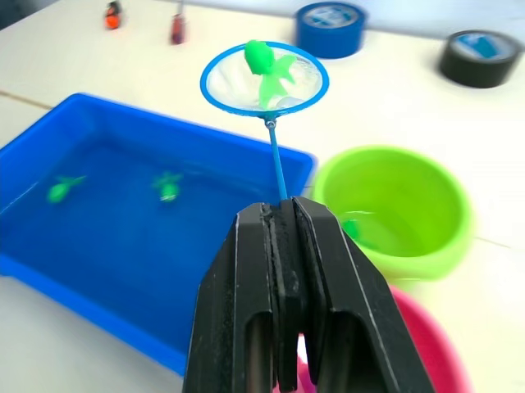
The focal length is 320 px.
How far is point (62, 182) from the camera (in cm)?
36.3
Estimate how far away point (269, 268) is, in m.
0.063
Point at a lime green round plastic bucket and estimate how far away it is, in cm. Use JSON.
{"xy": [404, 212], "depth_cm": 29.3}
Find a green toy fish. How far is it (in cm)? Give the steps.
Pixel: (259, 56)
Endpoints: (265, 42), (282, 96)
Size in the image = sqrt((282 - 265)**2 + (96 - 42)**2) = 57 px
Actual size ~ 3.2 cm
Depth = focal length * actual size / size in the image = 320 * 3.2 / 57 = 18.0 cm
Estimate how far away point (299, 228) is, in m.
0.077
